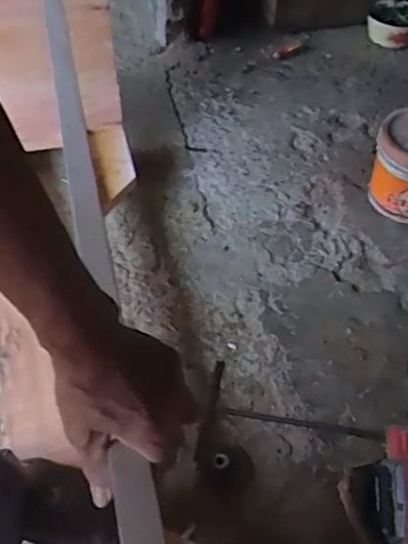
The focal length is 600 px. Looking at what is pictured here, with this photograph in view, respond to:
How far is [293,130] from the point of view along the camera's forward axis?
1.599 meters

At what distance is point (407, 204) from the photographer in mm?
1344

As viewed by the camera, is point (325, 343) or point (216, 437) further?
point (325, 343)

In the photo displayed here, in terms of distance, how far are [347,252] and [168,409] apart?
3.118 ft

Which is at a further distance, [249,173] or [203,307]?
[249,173]

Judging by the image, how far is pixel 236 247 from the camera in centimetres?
134.2

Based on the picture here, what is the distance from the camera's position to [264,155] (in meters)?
1.522

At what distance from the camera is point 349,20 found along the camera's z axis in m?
2.002

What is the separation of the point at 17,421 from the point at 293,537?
1.605 ft

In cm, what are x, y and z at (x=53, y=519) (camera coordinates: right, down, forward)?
(-21.5, 35.3, 87.6)

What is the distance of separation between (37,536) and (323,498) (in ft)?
1.486

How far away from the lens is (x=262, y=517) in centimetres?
98.3

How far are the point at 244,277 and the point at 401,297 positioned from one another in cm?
33.9

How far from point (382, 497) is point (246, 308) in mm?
453

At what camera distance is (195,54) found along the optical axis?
5.860ft

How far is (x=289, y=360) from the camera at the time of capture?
1.166m

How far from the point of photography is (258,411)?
1.086 m

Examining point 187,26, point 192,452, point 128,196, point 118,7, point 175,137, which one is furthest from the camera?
point 118,7

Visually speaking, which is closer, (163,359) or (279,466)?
(163,359)

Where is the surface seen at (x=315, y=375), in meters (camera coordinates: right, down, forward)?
(0.216, 0.199, 1.147)

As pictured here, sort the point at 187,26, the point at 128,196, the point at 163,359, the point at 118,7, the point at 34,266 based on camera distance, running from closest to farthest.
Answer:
the point at 34,266 → the point at 163,359 → the point at 128,196 → the point at 187,26 → the point at 118,7

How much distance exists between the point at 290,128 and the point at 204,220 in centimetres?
41.5

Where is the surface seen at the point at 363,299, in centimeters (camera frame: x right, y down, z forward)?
(33.7, 5.9, 124.3)
